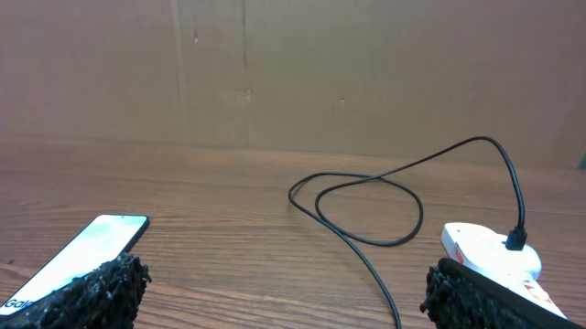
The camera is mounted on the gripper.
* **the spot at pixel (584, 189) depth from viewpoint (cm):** 50.7
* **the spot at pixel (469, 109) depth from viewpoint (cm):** 56.1
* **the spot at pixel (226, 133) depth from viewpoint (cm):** 64.8
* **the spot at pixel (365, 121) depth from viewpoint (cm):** 59.6
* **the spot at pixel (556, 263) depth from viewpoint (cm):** 34.7
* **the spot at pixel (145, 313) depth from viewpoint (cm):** 28.3
